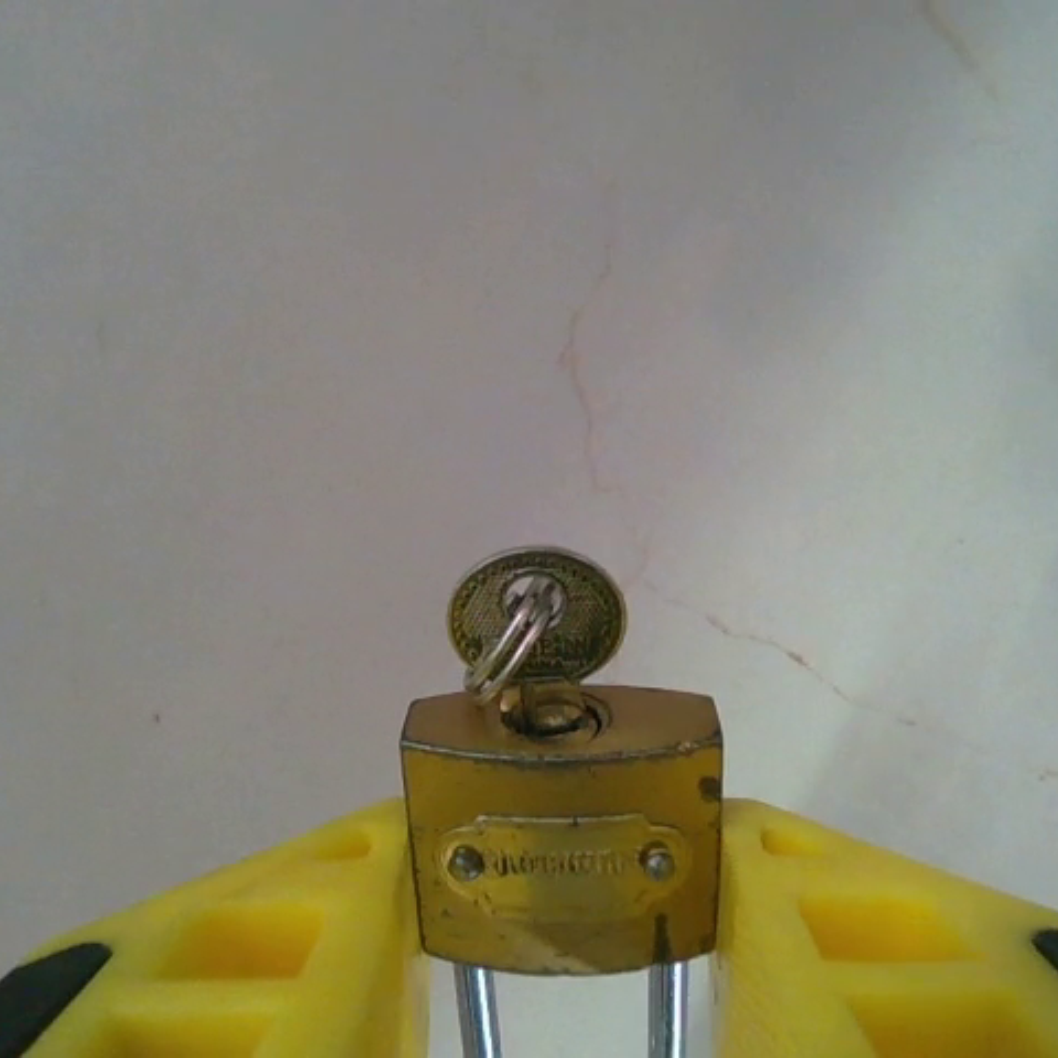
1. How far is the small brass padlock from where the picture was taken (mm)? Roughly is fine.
By my estimate, the small brass padlock is 79 millimetres from the camera.
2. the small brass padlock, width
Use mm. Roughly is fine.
The breadth of the small brass padlock is about 29 millimetres.
